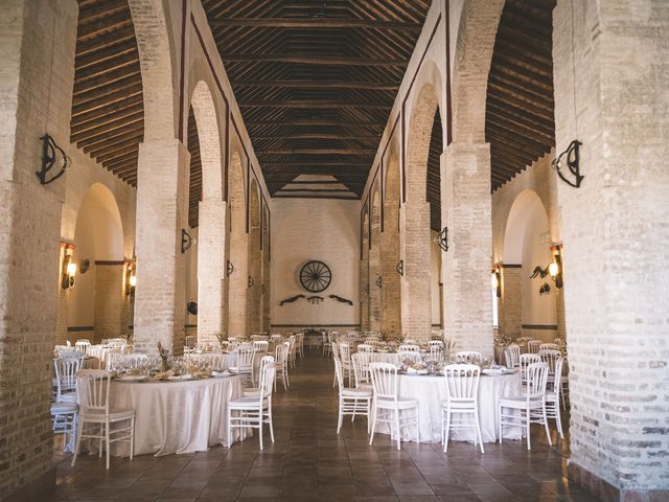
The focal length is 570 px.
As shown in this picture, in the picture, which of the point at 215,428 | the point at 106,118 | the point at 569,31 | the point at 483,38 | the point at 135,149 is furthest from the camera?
the point at 135,149

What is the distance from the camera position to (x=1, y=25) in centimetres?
418

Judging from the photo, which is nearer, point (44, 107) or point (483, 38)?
point (44, 107)

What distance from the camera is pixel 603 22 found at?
14.3 ft

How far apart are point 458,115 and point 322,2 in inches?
178

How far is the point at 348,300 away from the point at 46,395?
18.6m

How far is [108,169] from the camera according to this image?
47.3 ft

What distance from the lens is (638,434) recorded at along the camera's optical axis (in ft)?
13.4

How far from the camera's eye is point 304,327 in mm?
22734

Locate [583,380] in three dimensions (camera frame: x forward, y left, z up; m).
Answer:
(4.64, -2.02, -1.04)

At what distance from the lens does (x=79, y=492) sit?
15.0 feet

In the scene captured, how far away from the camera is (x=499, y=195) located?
642 inches

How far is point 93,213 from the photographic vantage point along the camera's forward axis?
51.0ft

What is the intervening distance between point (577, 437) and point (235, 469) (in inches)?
117

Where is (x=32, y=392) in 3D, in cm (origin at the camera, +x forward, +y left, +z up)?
(434, 228, -107)

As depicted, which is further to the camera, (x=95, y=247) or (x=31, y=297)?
(x=95, y=247)

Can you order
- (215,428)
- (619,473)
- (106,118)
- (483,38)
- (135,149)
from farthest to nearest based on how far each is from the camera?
(135,149)
(106,118)
(483,38)
(215,428)
(619,473)

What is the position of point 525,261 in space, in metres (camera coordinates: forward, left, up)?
(15.73, -5.23, -0.30)

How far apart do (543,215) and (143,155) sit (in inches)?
424

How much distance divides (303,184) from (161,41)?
15730mm

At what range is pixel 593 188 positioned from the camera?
4.48 metres

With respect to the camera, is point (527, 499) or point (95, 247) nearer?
point (527, 499)

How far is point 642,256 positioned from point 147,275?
6.03m
